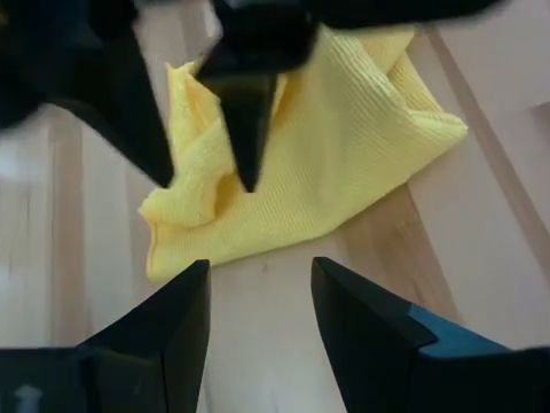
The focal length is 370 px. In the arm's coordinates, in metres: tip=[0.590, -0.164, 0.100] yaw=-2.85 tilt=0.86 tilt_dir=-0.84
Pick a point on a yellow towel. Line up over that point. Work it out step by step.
Yellow towel: at (336, 137)
Where the gripper would land: (329, 315)
Gap right in the picture ≈ 0.021 m
Gap up in the picture ≈ 0.075 m
Picture right, in the arm's axes = (cos(yaw), sin(yaw)) = (cos(-2.85), sin(-2.85)) = (-0.958, -0.287)
Picture up, in the arm's axes = (-sin(yaw), cos(yaw)) = (0.287, -0.958)
Move = gap right * picture right + gap up * picture up = 0.021 * (-0.958, -0.287) + 0.075 * (0.287, -0.958) = (0.001, -0.078) m
Target = tip + move = (0.590, -0.164) + (0.001, -0.078) = (0.591, -0.242) m
Length of the move = sqrt(0.001^2 + (-0.078)^2) = 0.078 m
Lined up before moving (within 0.02 m)? 0.078 >= 0.02, so no
